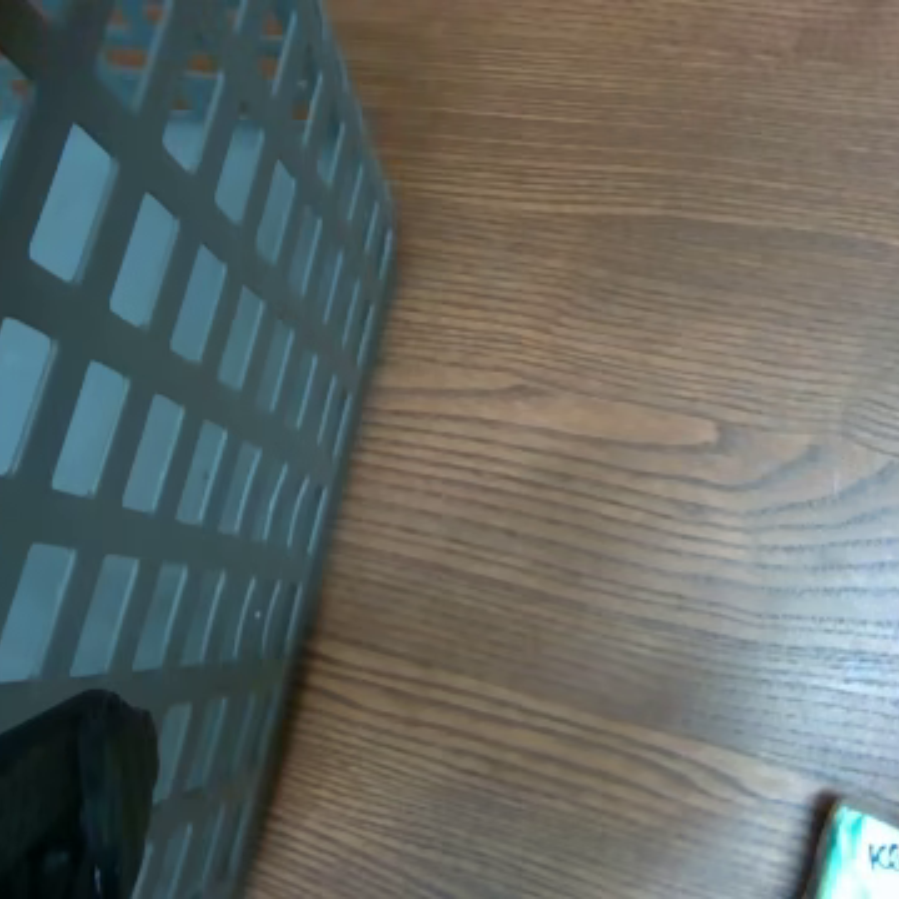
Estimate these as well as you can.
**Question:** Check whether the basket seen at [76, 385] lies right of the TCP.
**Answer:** no

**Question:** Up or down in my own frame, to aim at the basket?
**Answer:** up

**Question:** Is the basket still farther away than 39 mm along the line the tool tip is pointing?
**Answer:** yes

